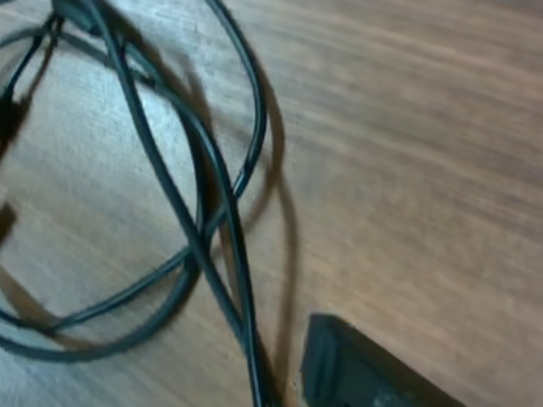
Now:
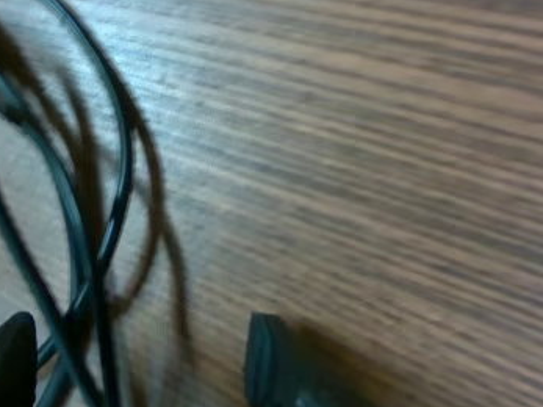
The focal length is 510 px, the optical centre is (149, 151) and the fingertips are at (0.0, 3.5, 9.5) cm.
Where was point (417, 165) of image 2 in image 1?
[492, 129]
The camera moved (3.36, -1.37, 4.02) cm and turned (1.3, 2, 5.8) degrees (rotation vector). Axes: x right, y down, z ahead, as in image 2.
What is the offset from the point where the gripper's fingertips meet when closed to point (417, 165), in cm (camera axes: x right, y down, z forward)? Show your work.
Match in image 1: (492, 129)
Lens distortion: small
Without the rotation = (492, 129) rotated by (-1.3, -2, -5.8) degrees = (463, 108)
Shift in y = 108 − 165 = -57 px
Pixels from centre = 108 − 151 = -43 px
Depth = (focal length × move down − pixels from centre × move ahead) ÷ shift = (510 × (-1.37) − (-43) × 4.02) ÷ (-57) = (-698.7 − (-172.86)) ÷ (-57) = -525.84 ÷ (-57) = 9.2 cm
Right of the camera = (x − centre x) × depth ÷ focal length = (417 − 149) × 9.2 ÷ 510 = 4.8 cm
Down from the camera = (y − centre y) × depth ÷ focal length = (165 − 151) × 9.2 ÷ 510 = 0.3 cm
Offset = (right, down, depth) − fingertips = (4.8, 0.3, 9.2) − (0.0, 3.5, 9.5) = (4.8, -3.2, -0.3) cm
Between the fingers? no
